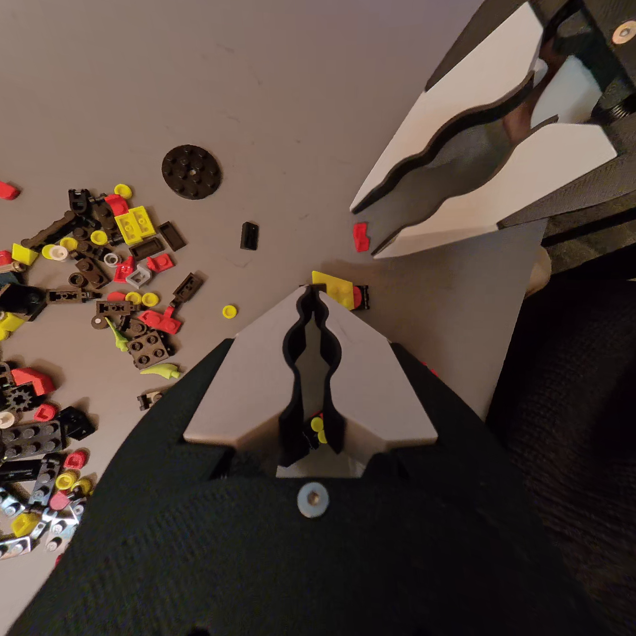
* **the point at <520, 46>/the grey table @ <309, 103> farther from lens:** grey table @ <309, 103>
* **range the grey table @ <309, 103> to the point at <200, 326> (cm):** 16.5
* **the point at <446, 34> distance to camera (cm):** 20.7
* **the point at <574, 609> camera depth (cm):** 4.1
